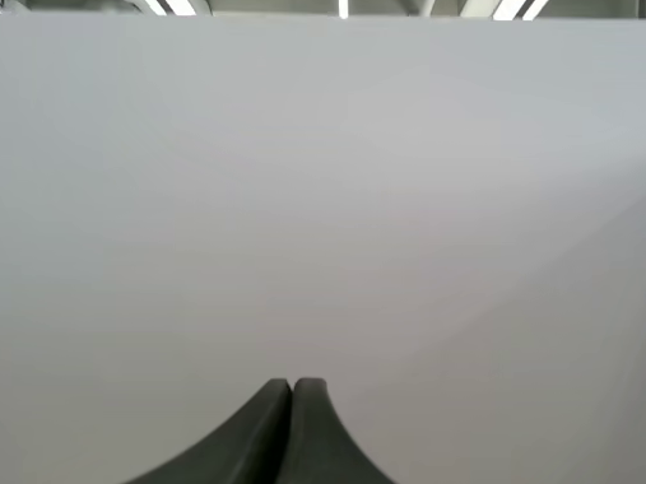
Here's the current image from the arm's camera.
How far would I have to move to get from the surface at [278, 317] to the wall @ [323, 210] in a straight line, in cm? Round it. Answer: 14 centimetres
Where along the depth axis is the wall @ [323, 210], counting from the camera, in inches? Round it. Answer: 24 inches
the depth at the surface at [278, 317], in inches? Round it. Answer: 24 inches
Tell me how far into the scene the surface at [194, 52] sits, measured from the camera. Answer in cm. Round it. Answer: 62 centimetres
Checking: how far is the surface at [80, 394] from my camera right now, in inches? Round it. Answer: 24 inches
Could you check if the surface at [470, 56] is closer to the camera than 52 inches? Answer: Yes
